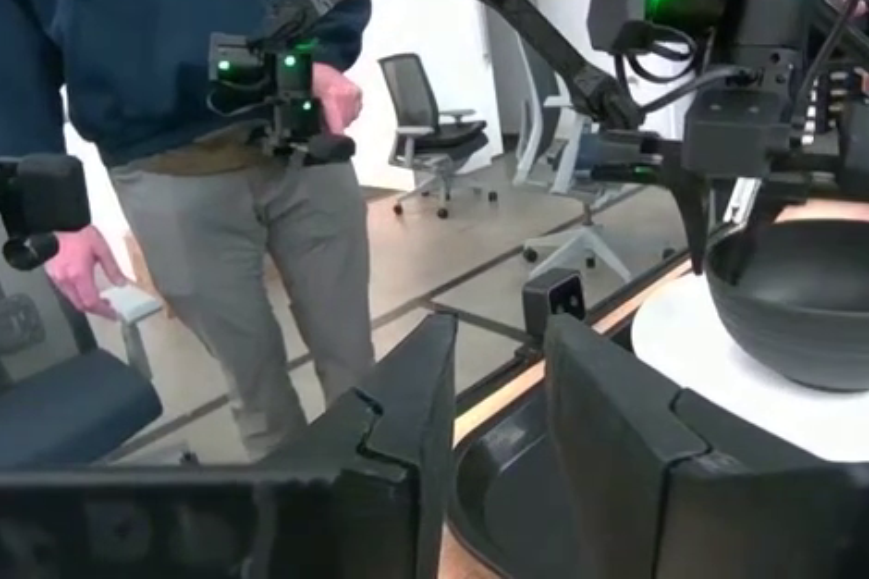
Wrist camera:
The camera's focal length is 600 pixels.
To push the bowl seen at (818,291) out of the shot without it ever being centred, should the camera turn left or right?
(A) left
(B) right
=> A
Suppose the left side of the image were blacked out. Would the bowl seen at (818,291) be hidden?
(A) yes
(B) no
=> B
